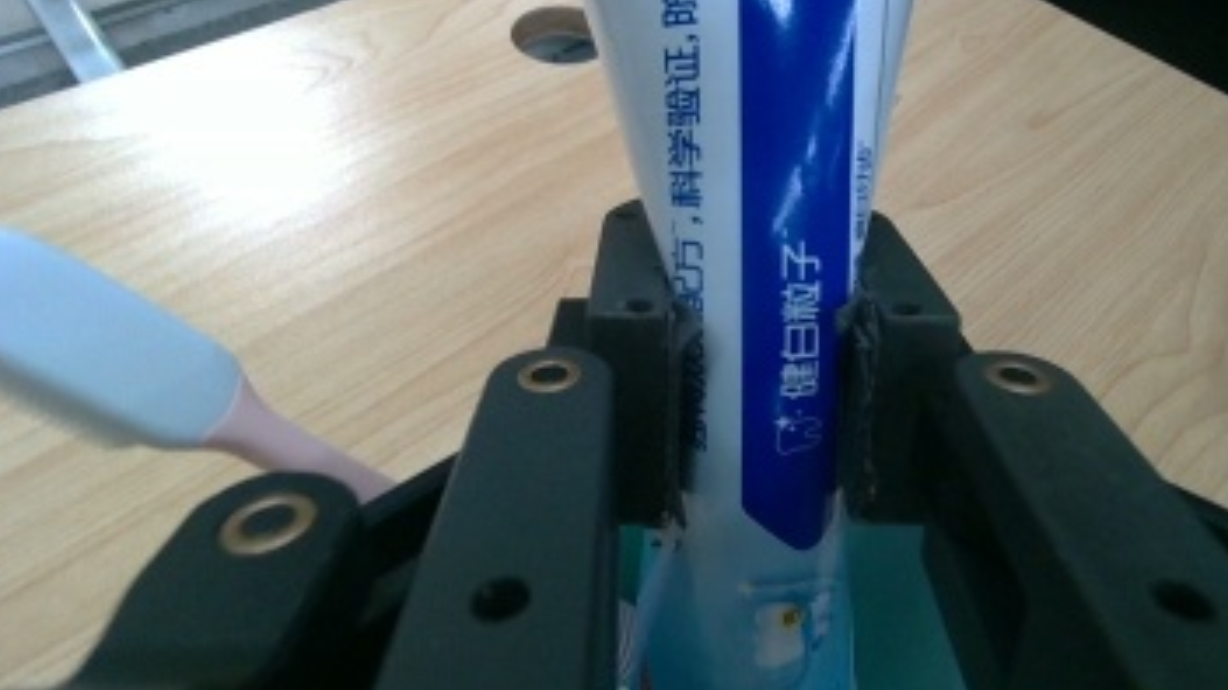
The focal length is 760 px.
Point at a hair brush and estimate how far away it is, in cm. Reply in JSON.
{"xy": [106, 362], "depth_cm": 7.4}
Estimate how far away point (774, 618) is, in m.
0.09
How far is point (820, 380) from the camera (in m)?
0.09
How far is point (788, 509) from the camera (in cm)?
8.8
